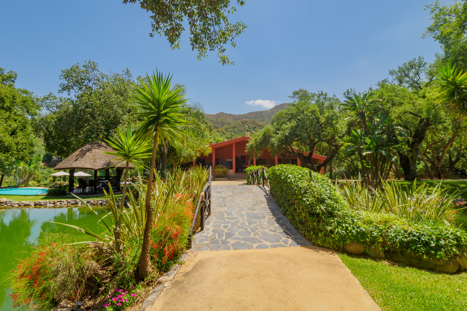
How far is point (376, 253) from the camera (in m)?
4.391
